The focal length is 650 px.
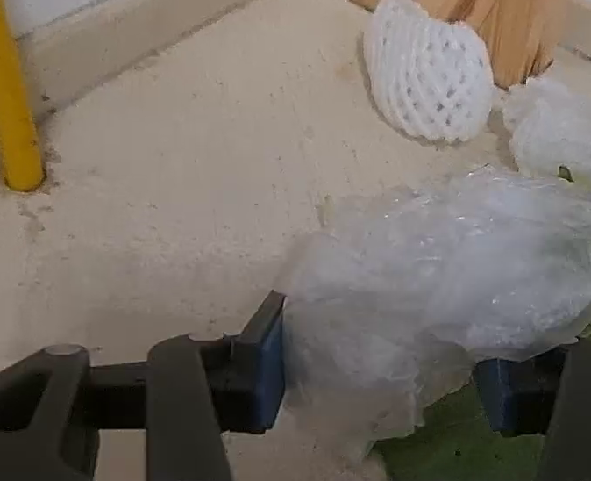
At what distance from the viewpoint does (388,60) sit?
1.144 ft

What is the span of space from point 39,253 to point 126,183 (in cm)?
5.7

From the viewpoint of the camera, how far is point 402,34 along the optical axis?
0.343m

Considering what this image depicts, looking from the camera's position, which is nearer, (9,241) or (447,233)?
(447,233)

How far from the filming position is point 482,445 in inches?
8.57

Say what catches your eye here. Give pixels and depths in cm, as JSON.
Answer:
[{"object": "desk", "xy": [113, 212], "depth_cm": 28.4}]

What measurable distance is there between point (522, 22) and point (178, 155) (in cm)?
23.1

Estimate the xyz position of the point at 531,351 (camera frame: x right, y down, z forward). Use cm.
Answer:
(4.2, 2.1, 11.3)

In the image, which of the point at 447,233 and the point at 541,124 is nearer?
the point at 447,233

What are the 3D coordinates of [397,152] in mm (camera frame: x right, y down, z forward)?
(55, -47, 348)

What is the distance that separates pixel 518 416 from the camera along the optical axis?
101mm

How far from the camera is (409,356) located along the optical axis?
0.369 ft

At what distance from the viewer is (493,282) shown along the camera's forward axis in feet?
0.373

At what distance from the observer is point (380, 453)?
223mm

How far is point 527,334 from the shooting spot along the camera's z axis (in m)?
0.112

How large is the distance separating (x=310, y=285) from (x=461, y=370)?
3.3 centimetres

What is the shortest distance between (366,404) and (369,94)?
0.290 metres

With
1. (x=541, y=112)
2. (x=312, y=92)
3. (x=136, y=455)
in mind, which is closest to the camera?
(x=136, y=455)
